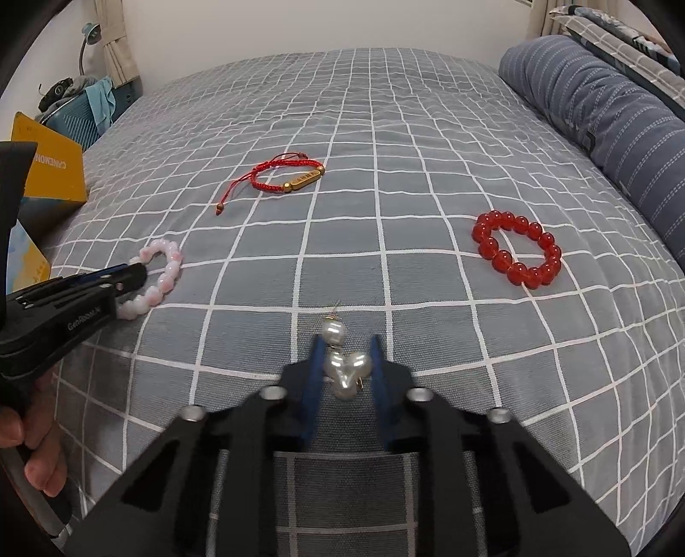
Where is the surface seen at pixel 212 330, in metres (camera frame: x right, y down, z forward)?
(-0.074, 0.027, 0.127)

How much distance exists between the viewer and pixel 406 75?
543mm

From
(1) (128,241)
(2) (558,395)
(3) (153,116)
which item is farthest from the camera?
(3) (153,116)

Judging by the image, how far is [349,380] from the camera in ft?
0.357

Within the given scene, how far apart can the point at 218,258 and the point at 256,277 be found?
3.6cm

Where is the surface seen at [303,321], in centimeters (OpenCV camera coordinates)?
(-2.3, 2.1, 13.2)

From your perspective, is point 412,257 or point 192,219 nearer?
point 412,257

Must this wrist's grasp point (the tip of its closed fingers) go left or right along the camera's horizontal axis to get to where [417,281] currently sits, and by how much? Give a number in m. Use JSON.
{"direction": "right", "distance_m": 0.038}

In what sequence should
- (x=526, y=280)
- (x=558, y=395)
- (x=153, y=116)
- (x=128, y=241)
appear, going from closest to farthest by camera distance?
(x=558, y=395) → (x=526, y=280) → (x=128, y=241) → (x=153, y=116)

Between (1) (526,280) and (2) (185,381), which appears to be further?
(1) (526,280)

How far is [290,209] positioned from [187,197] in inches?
4.81

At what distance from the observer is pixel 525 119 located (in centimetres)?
42.2

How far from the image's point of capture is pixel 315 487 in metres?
0.084

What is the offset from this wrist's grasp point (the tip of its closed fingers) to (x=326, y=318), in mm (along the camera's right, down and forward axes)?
(-12, -16, 4)

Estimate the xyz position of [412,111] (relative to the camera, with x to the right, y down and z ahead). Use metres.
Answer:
(0.107, -0.286, 0.375)

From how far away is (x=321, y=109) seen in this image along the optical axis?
1.227 feet

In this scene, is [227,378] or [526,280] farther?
[526,280]

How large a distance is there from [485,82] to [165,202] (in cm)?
85.2

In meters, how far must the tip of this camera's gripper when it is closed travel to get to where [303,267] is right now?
0.058

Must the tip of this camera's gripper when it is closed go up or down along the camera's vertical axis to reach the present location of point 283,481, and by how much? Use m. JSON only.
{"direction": "down", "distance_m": 0.049}

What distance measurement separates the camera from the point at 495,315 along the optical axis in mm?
133

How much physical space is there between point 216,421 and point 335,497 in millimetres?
61

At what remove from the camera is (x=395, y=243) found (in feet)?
0.545

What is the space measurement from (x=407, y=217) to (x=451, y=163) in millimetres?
121

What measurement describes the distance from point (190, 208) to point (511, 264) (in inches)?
10.38

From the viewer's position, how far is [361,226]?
17.7cm

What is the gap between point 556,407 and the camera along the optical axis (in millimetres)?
95
